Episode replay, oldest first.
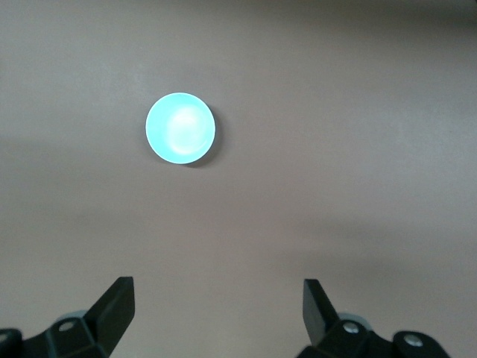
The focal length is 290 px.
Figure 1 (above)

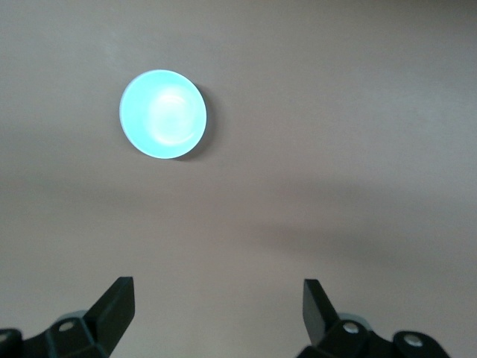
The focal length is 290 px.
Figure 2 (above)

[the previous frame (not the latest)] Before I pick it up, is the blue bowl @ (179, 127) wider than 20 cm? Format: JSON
{"value": false}
